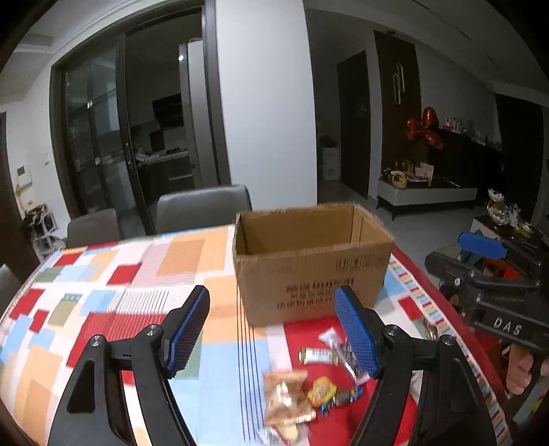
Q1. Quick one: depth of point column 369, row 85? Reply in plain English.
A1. It's about 1.94 metres away.

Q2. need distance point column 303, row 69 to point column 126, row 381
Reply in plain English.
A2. Just about 1.60 metres.

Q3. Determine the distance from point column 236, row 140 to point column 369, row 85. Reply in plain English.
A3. approx 2.03 metres

